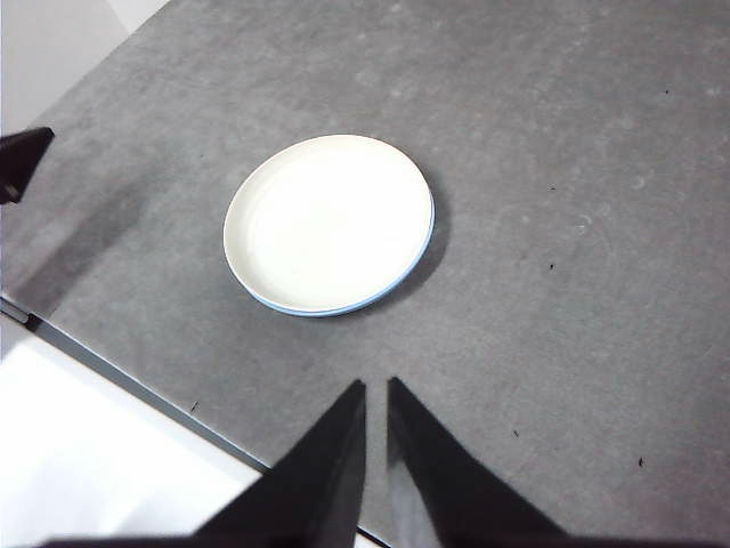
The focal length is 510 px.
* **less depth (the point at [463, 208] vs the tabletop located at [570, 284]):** the tabletop located at [570, 284]
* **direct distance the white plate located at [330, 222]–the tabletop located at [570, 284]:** 23.1 centimetres
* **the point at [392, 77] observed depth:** 62.6 centimetres
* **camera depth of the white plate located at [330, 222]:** 51.1 centimetres
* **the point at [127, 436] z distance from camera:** 44.4 centimetres
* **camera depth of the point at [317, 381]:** 43.3 centimetres
